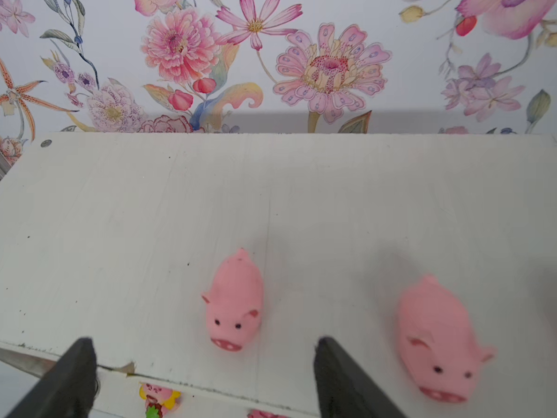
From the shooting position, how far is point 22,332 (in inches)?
7.06

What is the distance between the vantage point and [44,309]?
0.189 m

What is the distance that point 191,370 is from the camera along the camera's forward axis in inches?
6.94

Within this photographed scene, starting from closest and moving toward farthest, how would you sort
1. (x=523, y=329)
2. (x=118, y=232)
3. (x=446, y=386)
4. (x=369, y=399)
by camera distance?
(x=369, y=399) < (x=446, y=386) < (x=523, y=329) < (x=118, y=232)

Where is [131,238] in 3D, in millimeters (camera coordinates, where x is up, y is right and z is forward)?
(-21, -112, 223)

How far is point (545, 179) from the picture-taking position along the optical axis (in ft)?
0.859

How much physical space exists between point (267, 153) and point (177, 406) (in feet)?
1.106

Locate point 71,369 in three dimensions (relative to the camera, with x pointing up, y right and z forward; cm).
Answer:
(-3.8, -5.2, 7.3)

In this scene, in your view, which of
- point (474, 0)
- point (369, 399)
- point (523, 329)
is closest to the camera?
point (369, 399)

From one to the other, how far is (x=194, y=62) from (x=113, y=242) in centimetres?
32.3

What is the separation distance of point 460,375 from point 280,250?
10.2 cm

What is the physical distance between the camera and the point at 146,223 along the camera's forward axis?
23.2cm

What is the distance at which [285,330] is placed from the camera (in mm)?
192

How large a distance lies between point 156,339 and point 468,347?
154 mm

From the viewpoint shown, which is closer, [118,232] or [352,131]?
[118,232]

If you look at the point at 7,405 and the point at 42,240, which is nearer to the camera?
the point at 42,240

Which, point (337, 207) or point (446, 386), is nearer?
point (446, 386)

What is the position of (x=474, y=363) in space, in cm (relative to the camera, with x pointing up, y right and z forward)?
(-6.0, 8.0, 16.7)

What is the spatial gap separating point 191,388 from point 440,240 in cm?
17.2

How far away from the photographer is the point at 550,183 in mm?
260

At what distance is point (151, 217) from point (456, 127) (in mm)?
473

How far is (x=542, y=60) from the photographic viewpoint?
44.5 centimetres

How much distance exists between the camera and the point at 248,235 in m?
0.228
